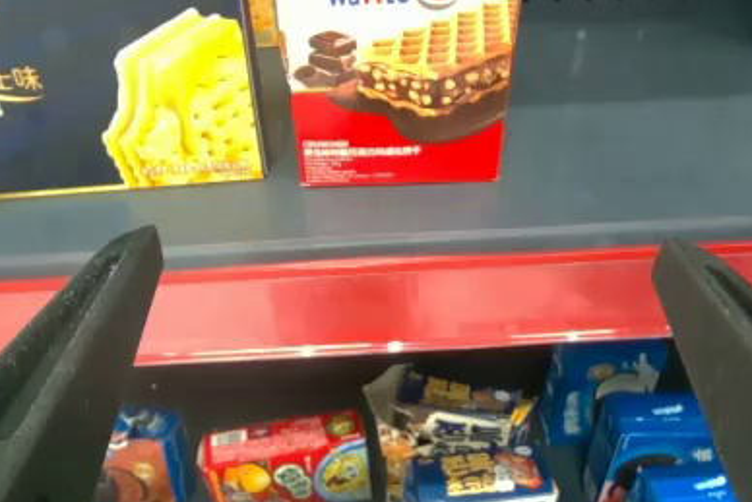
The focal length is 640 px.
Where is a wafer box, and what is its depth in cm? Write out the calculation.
Location: (404, 53)
Edges: (285, 60), (514, 60)
Size in the image = 514 − 285 = 229 px
Actual size ≈ 9.1 cm
Depth = focal length × actual size / size in the image = 640 × 9.1 / 229 = 25.4 cm
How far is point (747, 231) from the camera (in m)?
0.249
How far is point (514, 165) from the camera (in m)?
0.288
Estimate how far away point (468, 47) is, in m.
0.249
